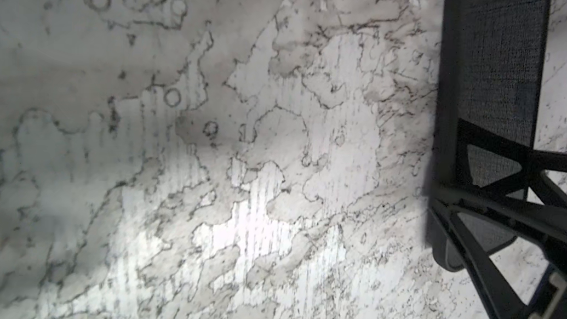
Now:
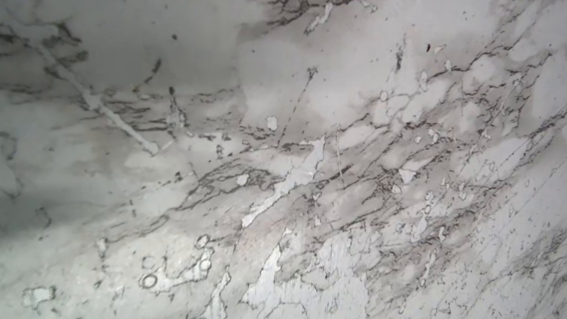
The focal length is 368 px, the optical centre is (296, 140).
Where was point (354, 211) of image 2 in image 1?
[366, 9]
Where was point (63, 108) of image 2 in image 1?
out of view
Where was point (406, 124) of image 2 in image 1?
out of view
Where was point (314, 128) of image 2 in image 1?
out of view
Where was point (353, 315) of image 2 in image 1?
[362, 158]
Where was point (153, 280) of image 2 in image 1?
[104, 2]
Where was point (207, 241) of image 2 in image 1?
out of view
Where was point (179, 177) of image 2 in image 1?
out of view
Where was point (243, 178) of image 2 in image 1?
out of view
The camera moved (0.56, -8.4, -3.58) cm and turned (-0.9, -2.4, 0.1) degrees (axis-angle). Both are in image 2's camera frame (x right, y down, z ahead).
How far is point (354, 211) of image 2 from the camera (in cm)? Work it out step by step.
Same point in image 1: (366, 9)
Lens distortion: small, but non-square pixels can throw off triangulation
Depth ≈ 18.1 cm
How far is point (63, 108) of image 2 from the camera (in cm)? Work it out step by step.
Same point in image 1: out of view, so can't triangulate
Depth ≈ 10.7 cm
